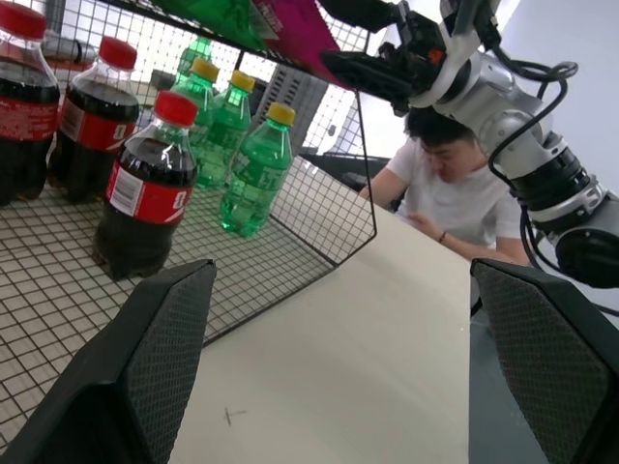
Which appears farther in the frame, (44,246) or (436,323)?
(436,323)

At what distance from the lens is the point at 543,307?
72 mm

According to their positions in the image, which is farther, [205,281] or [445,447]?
[445,447]

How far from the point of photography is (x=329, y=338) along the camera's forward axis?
0.370m

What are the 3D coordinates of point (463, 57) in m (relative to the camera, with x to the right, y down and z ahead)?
(0.122, -0.140, 0.295)

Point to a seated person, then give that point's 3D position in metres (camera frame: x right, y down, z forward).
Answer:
[445, 184], at (0.366, -0.139, 1.014)

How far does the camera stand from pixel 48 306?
26.5 centimetres

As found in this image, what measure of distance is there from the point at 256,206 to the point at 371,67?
0.202 metres

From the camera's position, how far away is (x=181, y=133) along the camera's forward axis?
286mm

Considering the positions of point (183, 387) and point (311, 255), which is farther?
point (311, 255)

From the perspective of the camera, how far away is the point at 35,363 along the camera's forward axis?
0.751ft

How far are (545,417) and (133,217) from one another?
0.282 metres

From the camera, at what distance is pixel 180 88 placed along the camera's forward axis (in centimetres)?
41.8

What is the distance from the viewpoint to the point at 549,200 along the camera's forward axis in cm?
34.1

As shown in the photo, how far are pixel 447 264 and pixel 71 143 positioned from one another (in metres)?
0.622

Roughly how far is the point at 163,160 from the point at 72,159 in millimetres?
123

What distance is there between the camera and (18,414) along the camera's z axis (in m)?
0.203

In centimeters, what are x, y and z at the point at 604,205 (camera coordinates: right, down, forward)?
(26.6, -2.8, 33.6)
